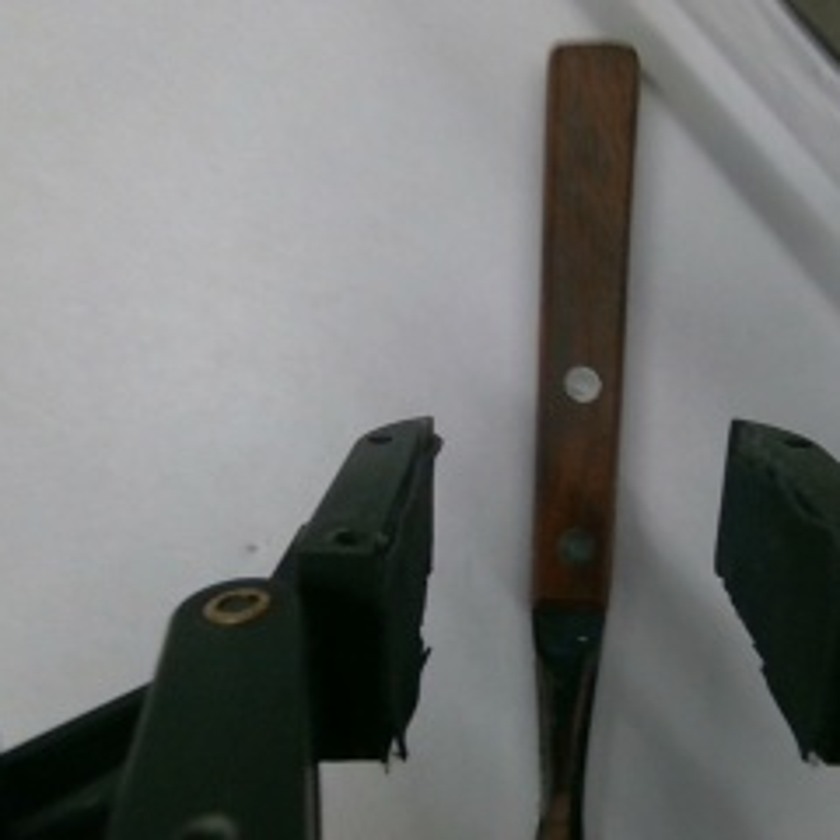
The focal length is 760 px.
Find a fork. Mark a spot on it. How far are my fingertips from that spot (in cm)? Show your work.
Where the fingertips would meet: at (563, 465), depth ≈ 11.2 cm
Fork: at (579, 435), depth ≈ 12.8 cm
Forward = object depth - fingertip depth = 12.8 - 11.2 = 1.6 cm
Right of the fingertips ≈ 0.4 cm
Down from the fingertips ≈ -0.4 cm
Distance = √(forward² + right² + down²) = √(1.6² + 0.4² + (-0.4)²) = 1.7 cm
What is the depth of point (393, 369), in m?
0.135
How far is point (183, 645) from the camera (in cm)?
6.2
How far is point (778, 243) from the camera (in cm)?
13.9
